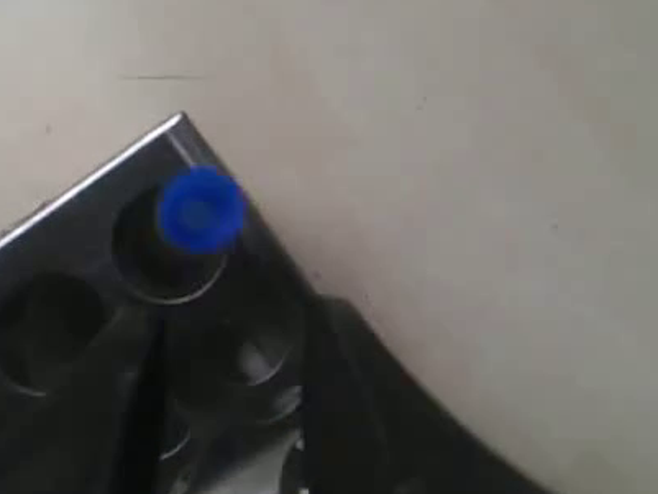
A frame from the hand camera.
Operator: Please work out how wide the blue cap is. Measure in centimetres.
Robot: 1.5
